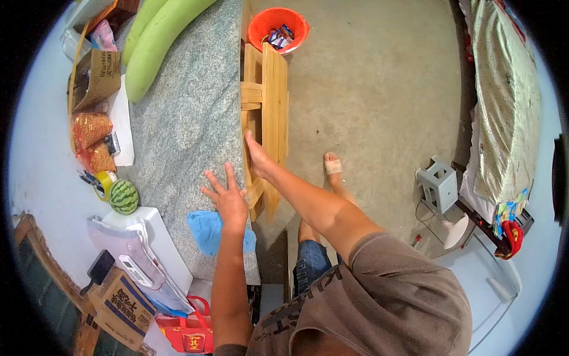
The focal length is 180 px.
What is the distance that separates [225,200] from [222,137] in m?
0.154

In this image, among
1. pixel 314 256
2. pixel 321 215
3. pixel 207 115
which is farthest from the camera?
pixel 314 256

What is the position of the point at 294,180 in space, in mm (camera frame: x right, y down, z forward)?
(12, 2, 408)

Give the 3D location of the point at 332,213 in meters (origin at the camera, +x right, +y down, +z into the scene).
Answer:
(0.085, 0.066, 0.345)

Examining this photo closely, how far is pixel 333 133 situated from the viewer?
3.382ft

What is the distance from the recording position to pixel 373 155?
1.109 metres

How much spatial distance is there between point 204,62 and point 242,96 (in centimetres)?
13.9

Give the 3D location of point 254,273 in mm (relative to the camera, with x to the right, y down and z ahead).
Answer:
(-137, 374, 652)

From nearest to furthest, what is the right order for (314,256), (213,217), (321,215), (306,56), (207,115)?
(321,215) → (207,115) → (213,217) → (314,256) → (306,56)

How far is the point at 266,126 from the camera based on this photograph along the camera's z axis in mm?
595

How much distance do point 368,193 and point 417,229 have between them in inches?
31.88

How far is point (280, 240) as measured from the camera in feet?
4.423

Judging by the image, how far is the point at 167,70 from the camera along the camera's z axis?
1.096 ft

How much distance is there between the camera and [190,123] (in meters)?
0.402

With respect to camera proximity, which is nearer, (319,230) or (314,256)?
(319,230)

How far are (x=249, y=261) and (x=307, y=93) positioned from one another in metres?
0.882

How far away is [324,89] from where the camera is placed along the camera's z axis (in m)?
0.921

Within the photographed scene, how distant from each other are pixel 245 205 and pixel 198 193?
16.8cm

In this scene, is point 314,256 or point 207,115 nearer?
point 207,115

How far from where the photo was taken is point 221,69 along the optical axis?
350 mm

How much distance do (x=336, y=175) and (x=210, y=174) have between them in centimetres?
77.7

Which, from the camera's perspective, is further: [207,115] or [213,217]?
[213,217]

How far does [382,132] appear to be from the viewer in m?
1.030
